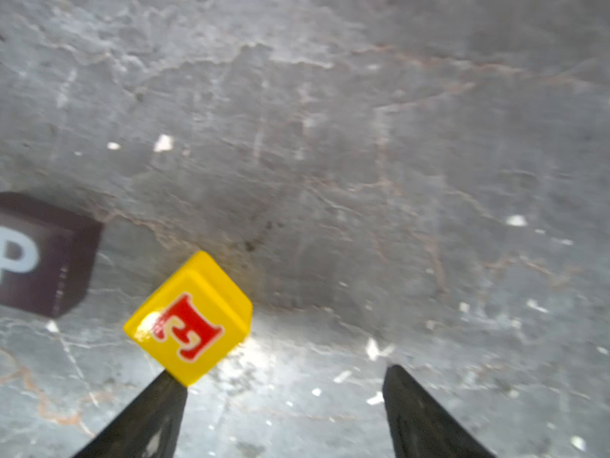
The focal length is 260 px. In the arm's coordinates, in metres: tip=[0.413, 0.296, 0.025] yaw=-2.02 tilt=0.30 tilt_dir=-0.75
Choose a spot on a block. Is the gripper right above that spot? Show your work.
Block: pixel (192, 321)
Where the gripper would land: (288, 353)
Offset right in the image ≈ -0.031 m
Offset up in the image ≈ 0.026 m
Image right, in the arm's axes = (cos(yaw), sin(yaw)) = (cos(-2.02), sin(-2.02)) = (-0.434, -0.901)
Image up, in the arm's axes = (-sin(yaw), cos(yaw)) = (0.901, -0.434)
Move = offset right * image right + offset up * image up = -0.031 * (-0.434, -0.901) + 0.026 * (0.901, -0.434) = (0.037, 0.017) m
Goal = tip + move = (0.413, 0.296) + (0.037, 0.017) = (0.450, 0.313) m
Distance to move = sqrt(0.037^2 + 0.017^2) = 0.041 m
Lined up (within 0.02 m)? 0.041 >= 0.02, so no
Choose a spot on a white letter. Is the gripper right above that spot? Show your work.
White letter: pixel (1, 263)
Where the gripper would land: (288, 353)
Offset right in the image ≈ -0.087 m
Offset up in the image ≈ 0.043 m
Image right, in the arm's axes = (cos(yaw), sin(yaw)) = (cos(-2.02), sin(-2.02)) = (-0.434, -0.901)
Image up, in the arm's axes = (-sin(yaw), cos(yaw)) = (0.901, -0.434)
Move = offset right * image right + offset up * image up = -0.087 * (-0.434, -0.901) + 0.043 * (0.901, -0.434) = (0.077, 0.060) m
Goal = tip + move = (0.413, 0.296) + (0.077, 0.060) = (0.490, 0.356) m
Distance to move = sqrt(0.077^2 + 0.060^2) = 0.098 m
Lined up (within 0.02 m)? 0.098 >= 0.02, so no
